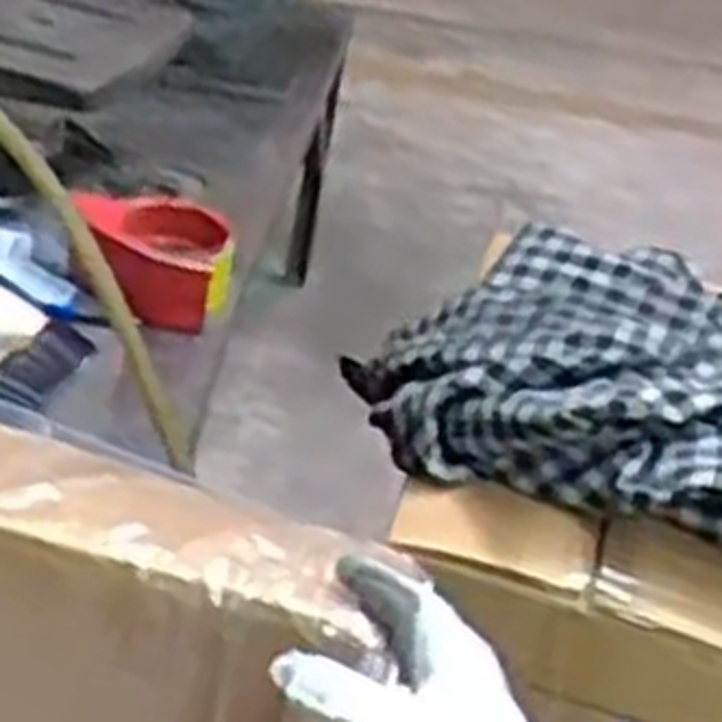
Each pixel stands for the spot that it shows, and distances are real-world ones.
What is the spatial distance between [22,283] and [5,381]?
16.6 centimetres

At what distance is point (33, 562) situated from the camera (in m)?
0.58

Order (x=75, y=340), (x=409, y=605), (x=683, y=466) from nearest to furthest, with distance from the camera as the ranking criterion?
(x=409, y=605), (x=683, y=466), (x=75, y=340)

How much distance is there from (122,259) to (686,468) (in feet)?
1.31

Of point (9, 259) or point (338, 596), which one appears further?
point (9, 259)

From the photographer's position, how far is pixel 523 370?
3.357 ft

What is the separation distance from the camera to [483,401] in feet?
3.30

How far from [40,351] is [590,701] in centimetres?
40.5

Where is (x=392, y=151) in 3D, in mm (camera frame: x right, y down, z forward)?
(55, -372, 2847)

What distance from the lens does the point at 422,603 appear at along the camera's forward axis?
56.3 centimetres

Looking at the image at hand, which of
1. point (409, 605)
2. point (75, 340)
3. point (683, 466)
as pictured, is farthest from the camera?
point (75, 340)

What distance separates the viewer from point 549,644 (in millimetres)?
983

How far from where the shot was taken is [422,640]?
21.52 inches

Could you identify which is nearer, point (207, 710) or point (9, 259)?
point (207, 710)

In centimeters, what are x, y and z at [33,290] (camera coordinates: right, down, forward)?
(-22.6, -4.9, 109.3)

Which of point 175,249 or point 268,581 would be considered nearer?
point 268,581

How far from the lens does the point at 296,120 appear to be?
6.951 ft

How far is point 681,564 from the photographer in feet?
3.29

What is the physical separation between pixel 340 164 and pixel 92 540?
2.26 metres

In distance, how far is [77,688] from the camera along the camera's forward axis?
59.7cm

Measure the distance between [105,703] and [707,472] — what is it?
1.490 ft

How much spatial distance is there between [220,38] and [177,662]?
153.0 centimetres

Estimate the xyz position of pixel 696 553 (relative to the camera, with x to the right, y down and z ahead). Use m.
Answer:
(0.207, 0.119, 1.011)
